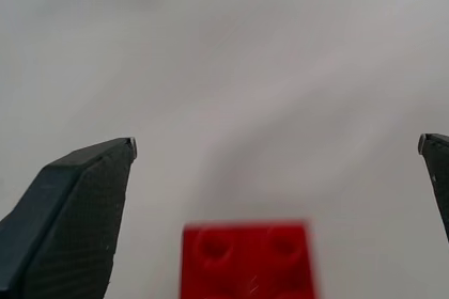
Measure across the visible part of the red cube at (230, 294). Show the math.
Physical size: about 3.3 cm
Endpoints: (180, 297), (314, 291)
Size in pixels = sqrt((314 - 180)^2 + (297 - 291)^2) = 134 px
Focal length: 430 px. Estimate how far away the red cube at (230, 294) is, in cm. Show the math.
Distance = focal length * physical size / size in pixels = 430 * 3.3 / 134 = 10.6 cm
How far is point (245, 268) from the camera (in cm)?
10.7
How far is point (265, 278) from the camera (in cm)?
10.5
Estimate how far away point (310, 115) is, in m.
0.19
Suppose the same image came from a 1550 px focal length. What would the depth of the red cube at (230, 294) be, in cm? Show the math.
Distance = focal length * physical size / size in pixels = 1550 * 3.3 / 134 = 38.2 cm
